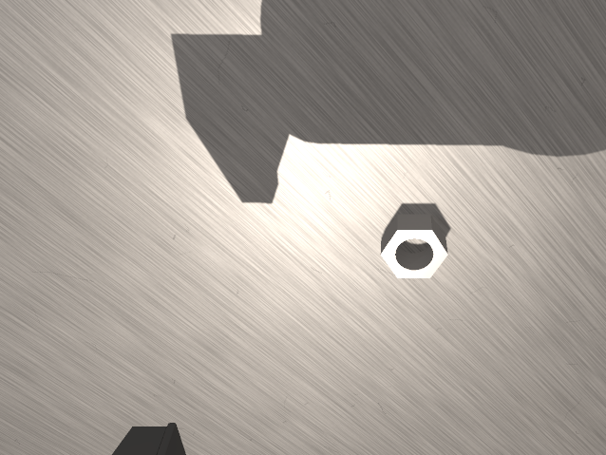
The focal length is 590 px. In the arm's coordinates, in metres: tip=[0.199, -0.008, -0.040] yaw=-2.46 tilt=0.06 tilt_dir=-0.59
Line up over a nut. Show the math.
Nut: pixel (414, 260)
Where the gripper would land: (423, 274)
Gap right in the picture ≈ -0.003 m
Gap up in the picture ≈ 0.001 m
Picture right, in the arm's axes = (cos(yaw), sin(yaw)) = (cos(-2.46), sin(-2.46)) = (-0.777, -0.630)
Picture up, in the arm's axes = (-sin(yaw), cos(yaw)) = (0.630, -0.777)
Move = gap right · picture right + gap up · picture up = -0.003 · (-0.777, -0.630) + 0.001 · (0.630, -0.777) = (0.003, 0.001) m
New position = tip + move = (0.199, -0.008) + (0.003, 0.001) = (0.202, -0.007) m
Length of the move = √(0.003² + 0.001²) = 0.003 m
Lined up to begin with (within 0.02 m)? 0.003 < 0.02, so yes
